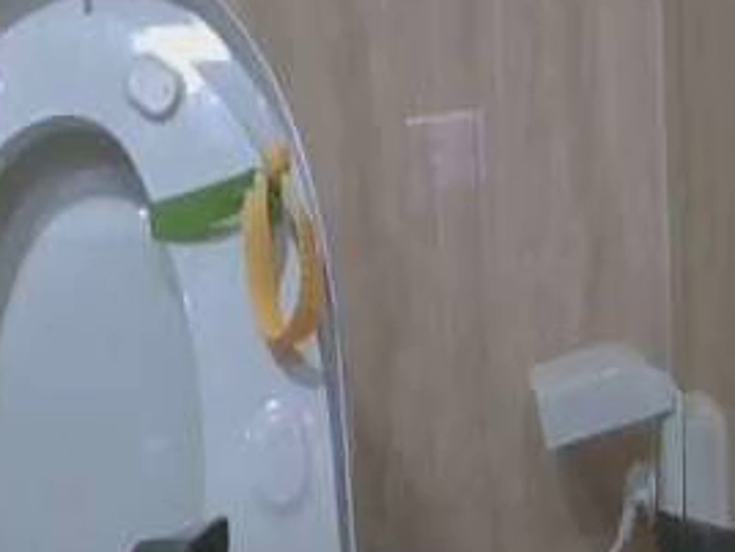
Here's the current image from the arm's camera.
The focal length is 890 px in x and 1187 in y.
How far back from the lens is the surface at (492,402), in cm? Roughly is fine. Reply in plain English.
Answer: 86 cm or so.
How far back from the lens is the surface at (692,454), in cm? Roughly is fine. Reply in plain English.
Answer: 70 cm or so.
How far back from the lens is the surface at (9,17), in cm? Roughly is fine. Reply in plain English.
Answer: 66 cm or so.
